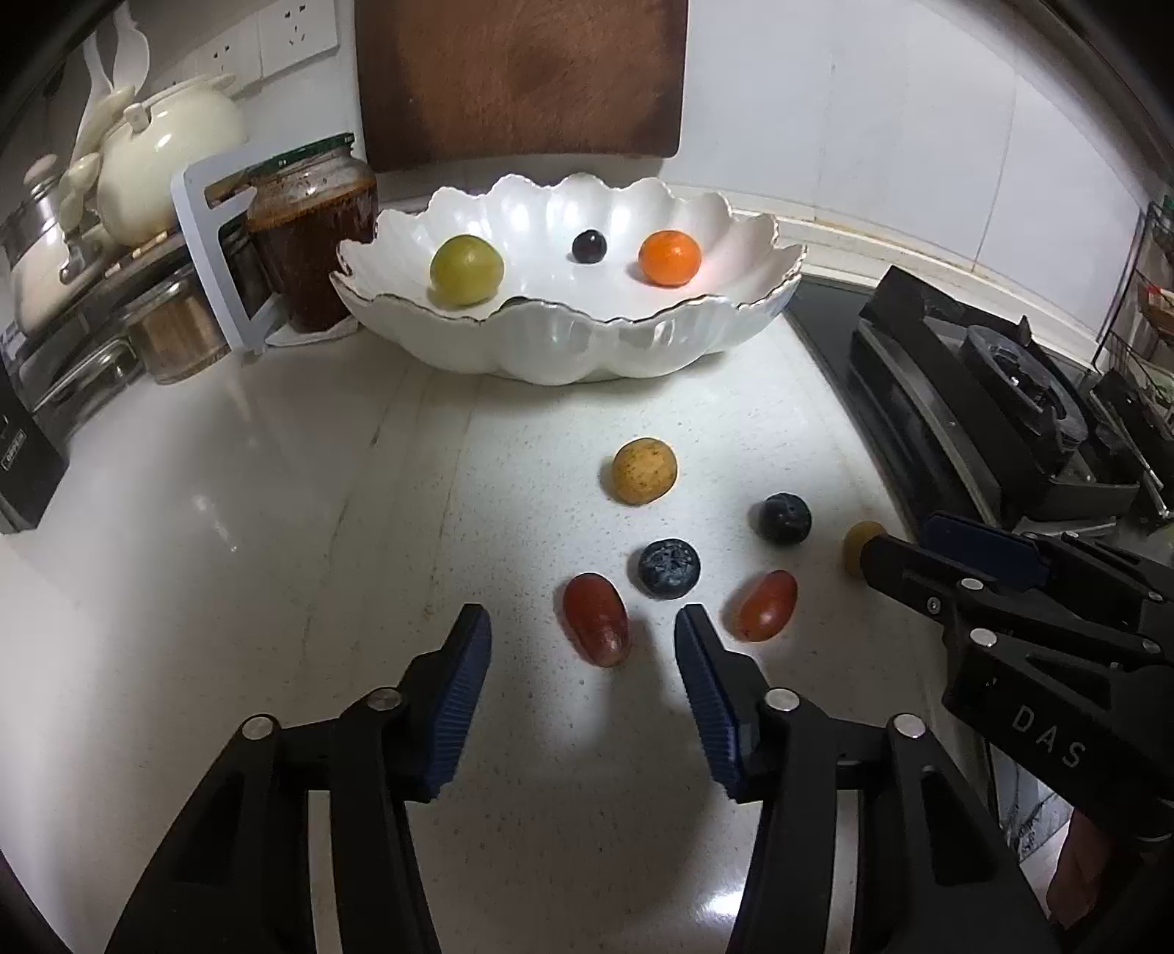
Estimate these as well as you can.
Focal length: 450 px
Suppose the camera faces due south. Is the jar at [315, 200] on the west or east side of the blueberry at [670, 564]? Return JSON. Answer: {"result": "east"}
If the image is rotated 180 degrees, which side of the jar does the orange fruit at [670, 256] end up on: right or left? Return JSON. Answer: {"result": "left"}
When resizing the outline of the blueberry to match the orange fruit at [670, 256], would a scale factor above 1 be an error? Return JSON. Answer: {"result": "no"}
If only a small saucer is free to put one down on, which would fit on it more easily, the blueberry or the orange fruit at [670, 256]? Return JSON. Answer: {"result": "the blueberry"}
